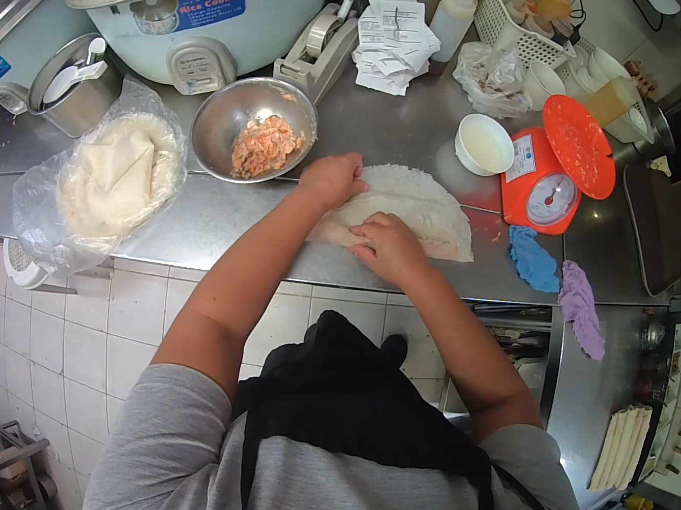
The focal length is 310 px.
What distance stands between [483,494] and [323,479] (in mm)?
120

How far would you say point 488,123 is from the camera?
451 mm

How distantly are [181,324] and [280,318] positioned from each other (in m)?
0.96

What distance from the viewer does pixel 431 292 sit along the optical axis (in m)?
0.36

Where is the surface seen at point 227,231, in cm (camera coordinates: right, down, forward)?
(-15.9, -3.3, 41.9)

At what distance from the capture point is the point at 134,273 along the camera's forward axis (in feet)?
3.83

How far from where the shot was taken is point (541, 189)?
42.5 centimetres

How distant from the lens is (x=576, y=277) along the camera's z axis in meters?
0.47

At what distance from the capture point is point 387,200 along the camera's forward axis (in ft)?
1.49

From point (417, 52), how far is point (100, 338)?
62.00 inches

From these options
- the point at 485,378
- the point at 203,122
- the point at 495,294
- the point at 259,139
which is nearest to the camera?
the point at 485,378

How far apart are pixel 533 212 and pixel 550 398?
0.35m

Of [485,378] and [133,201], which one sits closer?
[485,378]

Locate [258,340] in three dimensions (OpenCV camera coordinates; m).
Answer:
(-0.328, 0.346, 1.197)

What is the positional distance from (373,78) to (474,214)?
28.4 cm

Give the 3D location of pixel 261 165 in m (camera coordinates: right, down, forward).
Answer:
(-0.112, -0.129, 0.428)

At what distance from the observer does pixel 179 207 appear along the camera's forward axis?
0.42 m

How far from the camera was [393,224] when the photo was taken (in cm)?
39.3

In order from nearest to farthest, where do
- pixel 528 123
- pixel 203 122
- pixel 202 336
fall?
pixel 202 336 → pixel 203 122 → pixel 528 123

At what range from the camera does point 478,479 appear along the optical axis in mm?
173

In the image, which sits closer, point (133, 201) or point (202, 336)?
point (202, 336)

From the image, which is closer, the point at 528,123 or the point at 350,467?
the point at 350,467

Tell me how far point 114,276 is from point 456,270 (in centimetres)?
138.2
